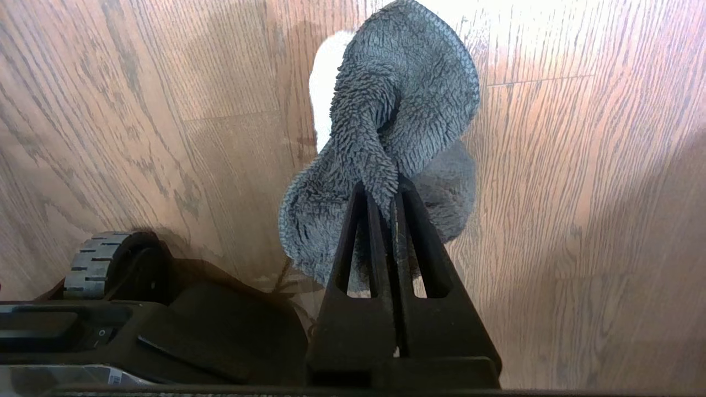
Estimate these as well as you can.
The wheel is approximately 6.8 cm in width.
